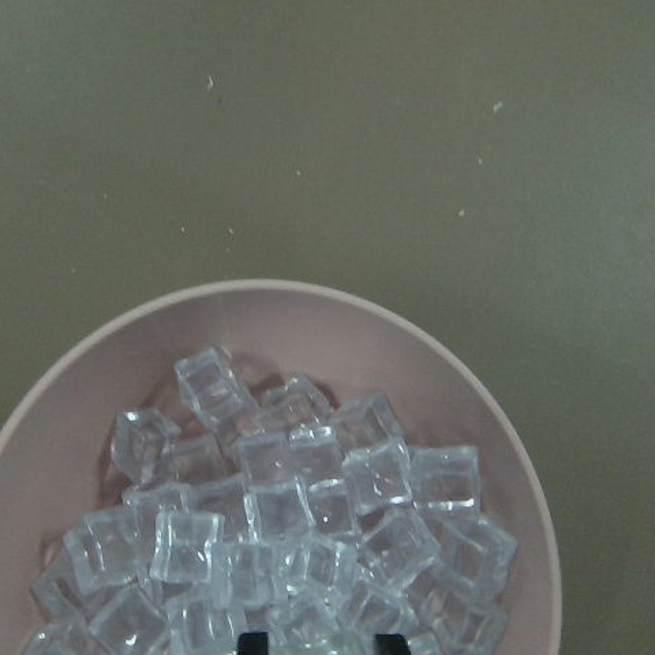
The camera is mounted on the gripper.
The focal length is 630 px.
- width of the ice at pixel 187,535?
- 0.020 m
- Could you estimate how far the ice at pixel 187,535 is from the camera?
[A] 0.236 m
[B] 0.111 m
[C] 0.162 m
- A
